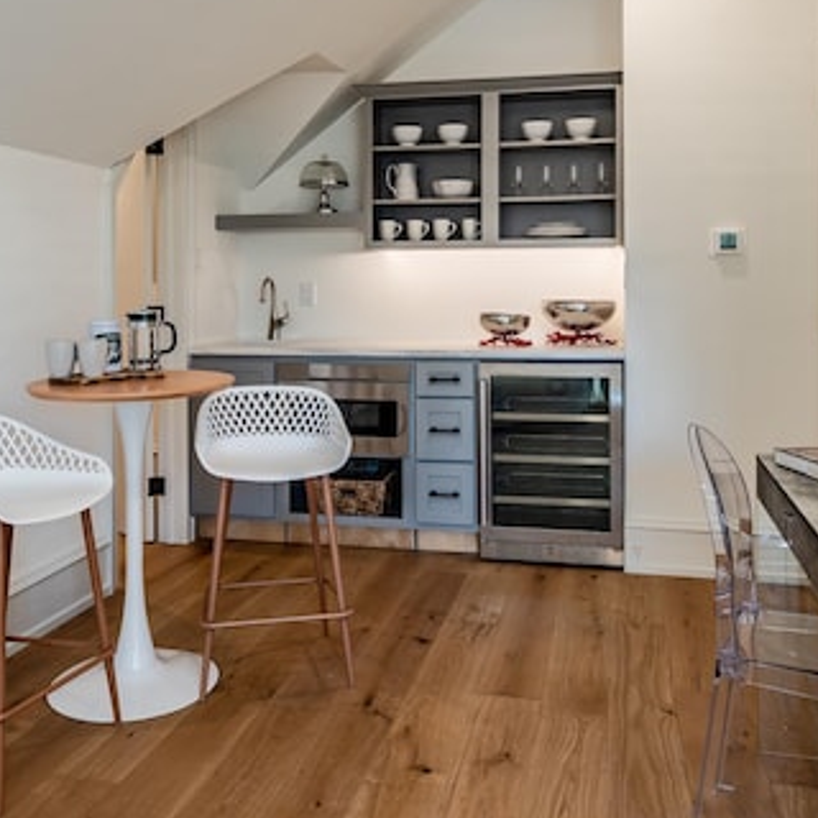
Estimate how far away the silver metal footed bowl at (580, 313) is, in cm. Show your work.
Endpoints: (543, 309), (616, 309)
True size ≈ 34.4 cm
Size in pixels = 616 - 543 = 73 px
Focal length ≈ 860 px
Depth = focal length * true size / size in pixels = 860 * 34.4 / 73 = 405.3 cm
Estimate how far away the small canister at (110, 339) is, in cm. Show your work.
Endpoints: (99, 318), (120, 369)
True size ≈ 18.1 cm
Size in pixels = sqrt((120 - 99)^2 + (369 - 318)^2) = 55 px
Depth = focal length * true size / size in pixels = 860 * 18.1 / 55 = 283.0 cm
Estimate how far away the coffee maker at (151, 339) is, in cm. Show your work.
Endpoints: (151, 304), (151, 372)
True size ≈ 23.5 cm
Size in pixels = 372 - 304 = 68 px
Depth = focal length * true size / size in pixels = 860 * 23.5 / 68 = 297.2 cm
